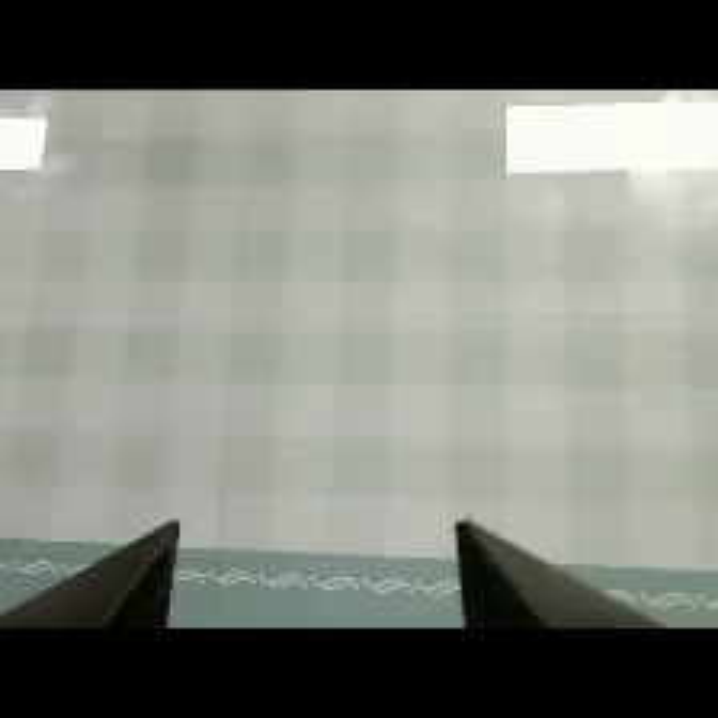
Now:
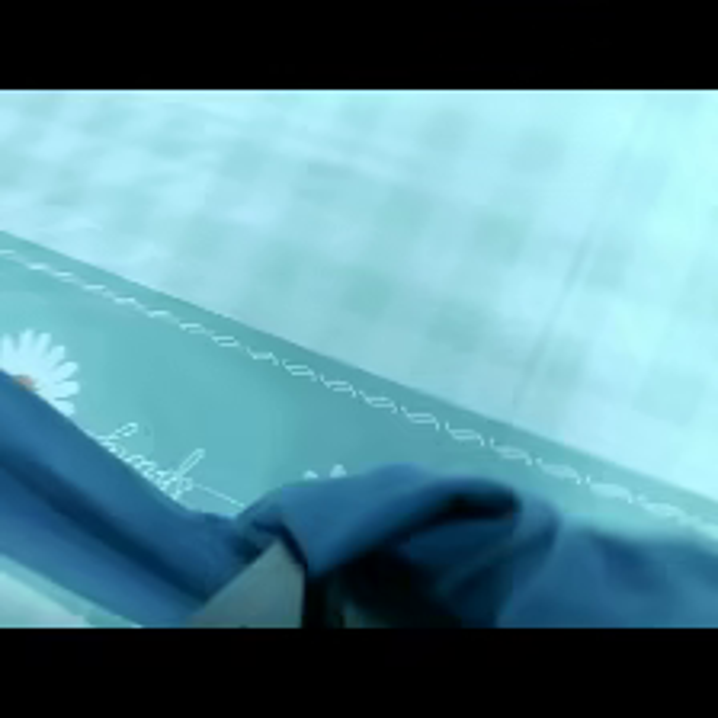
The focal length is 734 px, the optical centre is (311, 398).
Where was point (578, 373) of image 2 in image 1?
[290, 469]
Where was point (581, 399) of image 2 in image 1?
[300, 494]
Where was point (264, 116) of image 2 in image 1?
out of view
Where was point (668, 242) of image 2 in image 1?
[332, 321]
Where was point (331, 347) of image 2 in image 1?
[39, 520]
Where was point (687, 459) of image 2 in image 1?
[410, 522]
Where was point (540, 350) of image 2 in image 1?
[249, 458]
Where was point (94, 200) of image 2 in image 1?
out of view
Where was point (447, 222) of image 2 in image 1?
[125, 356]
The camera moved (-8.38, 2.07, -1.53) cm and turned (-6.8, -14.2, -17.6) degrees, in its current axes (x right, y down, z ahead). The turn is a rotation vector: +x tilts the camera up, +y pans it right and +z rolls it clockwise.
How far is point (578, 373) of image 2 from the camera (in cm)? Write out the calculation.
In image 1: (290, 469)
Lens distortion: small
Without the rotation = (290, 469) rotated by (6.8, 14.2, 17.6) degrees = (464, 402)
Shift in x = 464 - 578 = -114 px
Pixels from centre = 464 - 311 = 153 px
Depth = (focal length * move right - pixels from centre * move ahead) / shift = (734 * (-8.38) - 153 * (-1.53)) / (-114) = (-6150.92 - (-234.09)) / (-114) = -5916.83 / (-114) = 51.9 cm
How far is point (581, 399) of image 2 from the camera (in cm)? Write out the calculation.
In image 1: (300, 494)
Lens distortion: small
Without the rotation = (300, 494) rotated by (6.8, 14.2, 17.6) degrees = (466, 429)
Shift in x = 466 - 581 = -115 px
Pixels from centre = 466 - 311 = 155 px
Depth = (focal length * move right - pixels from centre * move ahead) / shift = (734 * (-8.38) - 155 * (-1.53)) / (-115) = (-6150.92 - (-237.15)) / (-115) = -5913.77 / (-115) = 51.4 cm
